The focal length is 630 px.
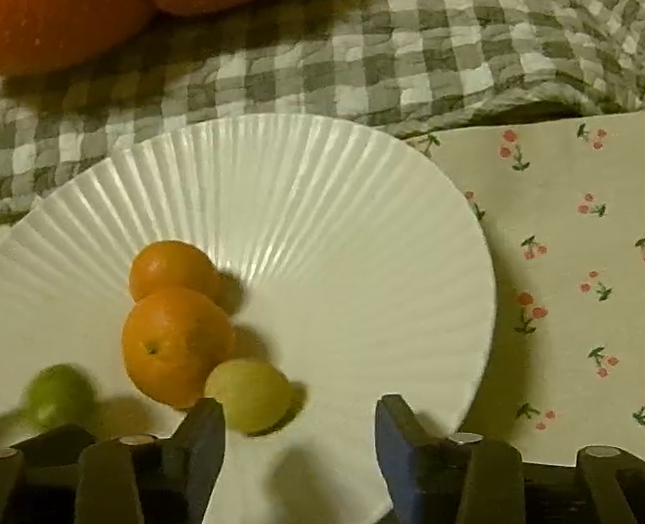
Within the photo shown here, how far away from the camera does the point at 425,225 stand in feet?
0.737

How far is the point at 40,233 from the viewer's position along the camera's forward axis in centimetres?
26.7

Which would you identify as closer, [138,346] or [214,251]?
[138,346]

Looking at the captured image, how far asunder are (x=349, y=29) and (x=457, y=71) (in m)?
0.064

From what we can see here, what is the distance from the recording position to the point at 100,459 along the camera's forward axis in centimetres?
8.9

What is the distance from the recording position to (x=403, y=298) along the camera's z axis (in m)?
0.215

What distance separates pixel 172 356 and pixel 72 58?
0.188m

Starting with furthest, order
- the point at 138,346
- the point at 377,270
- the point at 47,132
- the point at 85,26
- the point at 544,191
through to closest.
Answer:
the point at 47,132 > the point at 85,26 > the point at 544,191 > the point at 377,270 > the point at 138,346

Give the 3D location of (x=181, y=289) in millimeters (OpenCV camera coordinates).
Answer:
(-50, 10, 219)

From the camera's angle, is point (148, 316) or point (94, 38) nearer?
point (148, 316)

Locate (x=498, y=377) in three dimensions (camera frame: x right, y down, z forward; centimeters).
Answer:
(6.2, 4.1, 21.4)

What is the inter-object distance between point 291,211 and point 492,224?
0.085 m

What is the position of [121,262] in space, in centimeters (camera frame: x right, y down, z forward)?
(-8.8, 0.0, 26.8)

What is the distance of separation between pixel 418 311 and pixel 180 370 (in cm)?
8.2

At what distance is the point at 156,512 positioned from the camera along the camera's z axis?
9.4cm

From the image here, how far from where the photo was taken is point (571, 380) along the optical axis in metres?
0.207

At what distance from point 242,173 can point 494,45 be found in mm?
138

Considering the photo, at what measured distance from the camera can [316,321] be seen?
237 millimetres

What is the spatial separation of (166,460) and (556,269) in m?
0.186

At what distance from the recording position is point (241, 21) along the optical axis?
331 millimetres

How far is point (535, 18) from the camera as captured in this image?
1.000 feet

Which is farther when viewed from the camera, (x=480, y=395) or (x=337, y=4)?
(x=337, y=4)

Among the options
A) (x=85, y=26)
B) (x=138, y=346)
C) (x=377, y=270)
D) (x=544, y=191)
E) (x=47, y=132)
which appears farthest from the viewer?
(x=47, y=132)
